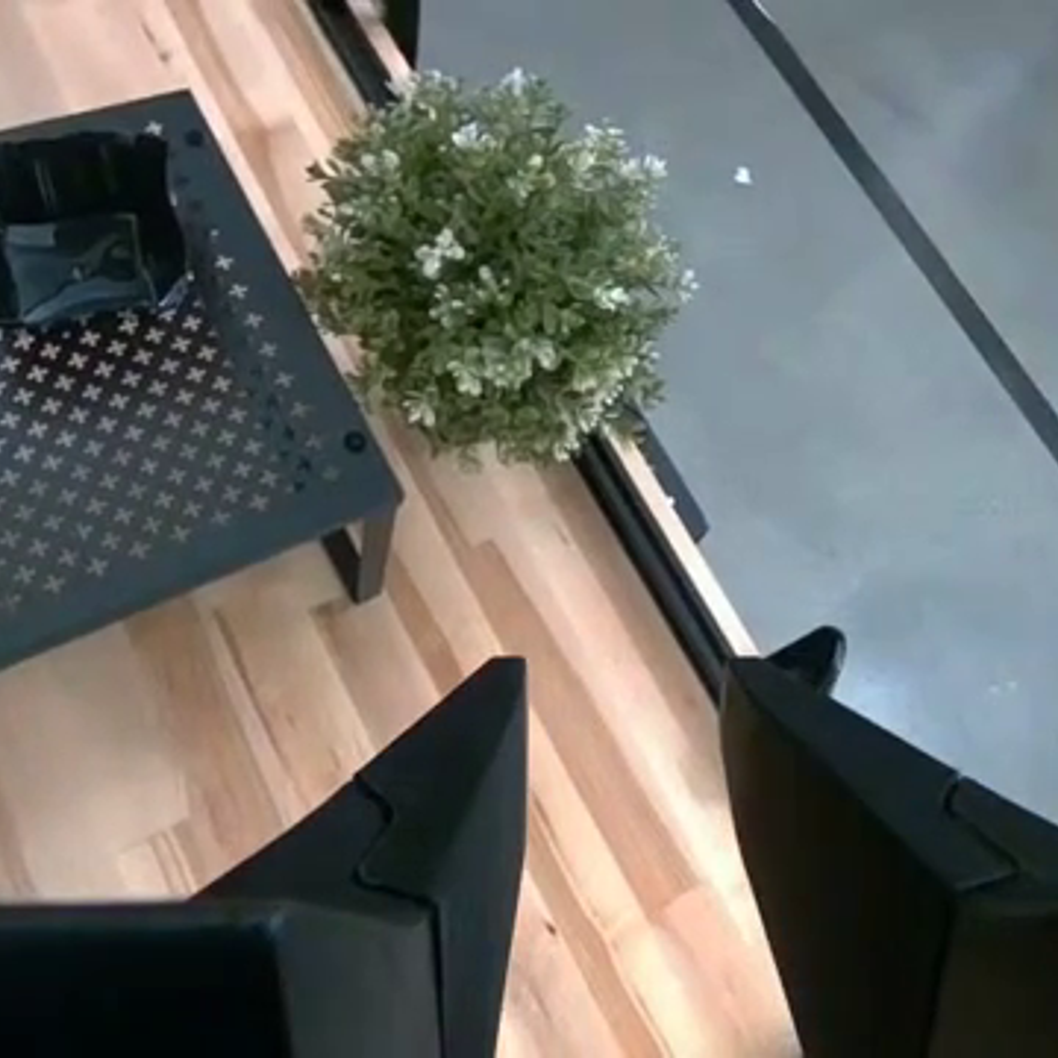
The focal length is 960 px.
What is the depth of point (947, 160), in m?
2.04
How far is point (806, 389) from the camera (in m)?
1.71
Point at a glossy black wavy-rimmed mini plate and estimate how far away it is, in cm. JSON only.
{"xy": [54, 216], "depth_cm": 40.0}
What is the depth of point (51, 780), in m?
0.46
